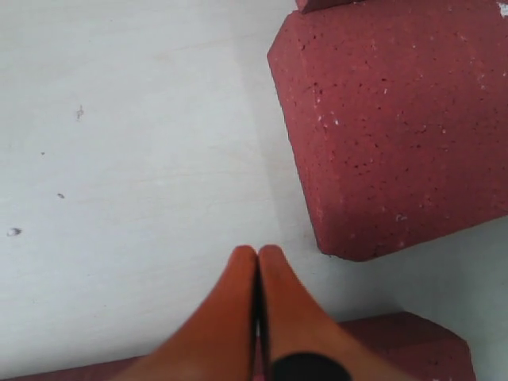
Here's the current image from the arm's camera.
<question>how far the propped dark-red paver near (392, 86) from gripper fingers
Give it in centimeters.</question>
<answer>11.4 cm</answer>
